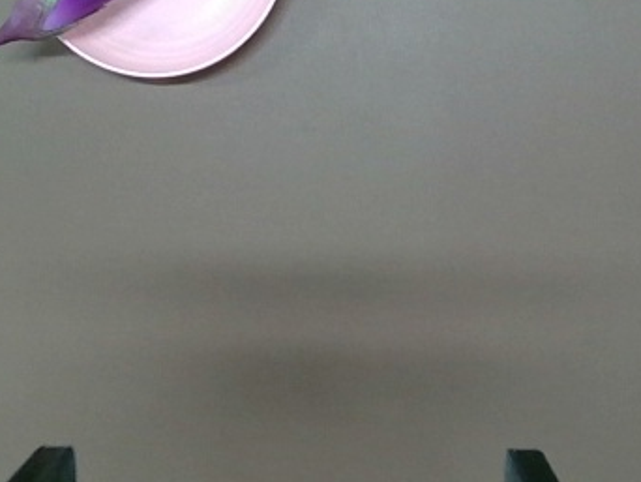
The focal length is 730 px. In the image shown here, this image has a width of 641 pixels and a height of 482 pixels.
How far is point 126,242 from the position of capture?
57.1 cm

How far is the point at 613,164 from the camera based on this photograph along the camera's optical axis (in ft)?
1.772

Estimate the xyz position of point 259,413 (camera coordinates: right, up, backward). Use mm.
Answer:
(-48, -136, -590)

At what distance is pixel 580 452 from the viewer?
0.580 meters

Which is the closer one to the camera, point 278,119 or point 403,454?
point 278,119

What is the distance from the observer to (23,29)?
1.664 feet

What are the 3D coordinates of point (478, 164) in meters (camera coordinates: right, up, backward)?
(0.120, 0.059, -0.546)

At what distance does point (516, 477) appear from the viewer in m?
0.141

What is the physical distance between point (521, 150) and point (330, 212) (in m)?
0.152

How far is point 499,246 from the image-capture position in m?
0.556

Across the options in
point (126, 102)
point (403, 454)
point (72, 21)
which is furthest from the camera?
point (403, 454)

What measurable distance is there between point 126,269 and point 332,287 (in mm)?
162

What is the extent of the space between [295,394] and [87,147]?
9.93 inches

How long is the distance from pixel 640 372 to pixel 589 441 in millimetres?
68

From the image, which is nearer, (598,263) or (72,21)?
(72,21)

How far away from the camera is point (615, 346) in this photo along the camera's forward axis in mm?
564

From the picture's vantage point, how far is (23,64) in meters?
0.552

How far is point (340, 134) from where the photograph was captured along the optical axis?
54.8 centimetres

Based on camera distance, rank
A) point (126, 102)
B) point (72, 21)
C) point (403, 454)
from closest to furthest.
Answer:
point (72, 21) → point (126, 102) → point (403, 454)

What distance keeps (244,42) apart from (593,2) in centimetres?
26.1

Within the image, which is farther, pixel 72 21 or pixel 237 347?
pixel 237 347

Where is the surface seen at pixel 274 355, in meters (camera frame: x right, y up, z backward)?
(-0.036, -0.089, -0.580)

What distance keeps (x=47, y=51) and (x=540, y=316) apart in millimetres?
430
